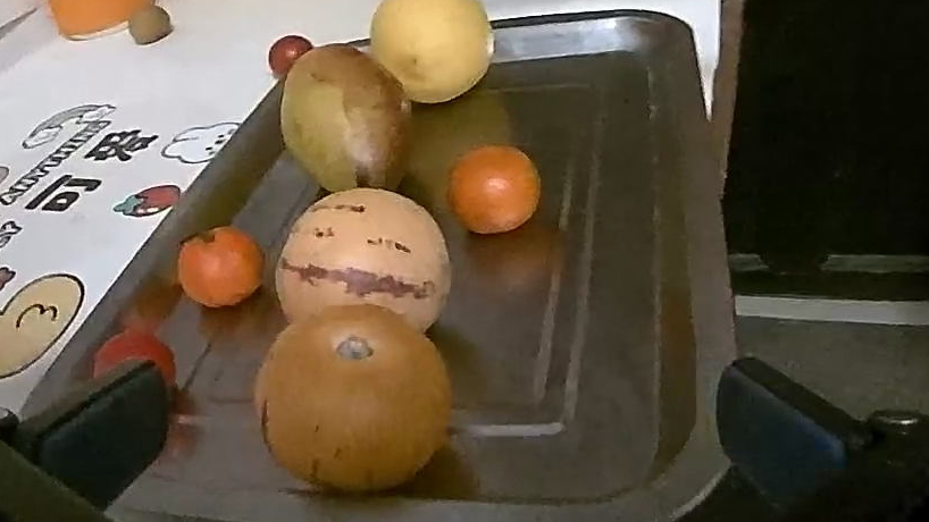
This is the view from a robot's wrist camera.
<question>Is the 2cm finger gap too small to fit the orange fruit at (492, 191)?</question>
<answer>yes</answer>
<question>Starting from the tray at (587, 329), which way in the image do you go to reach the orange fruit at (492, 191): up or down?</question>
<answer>up</answer>
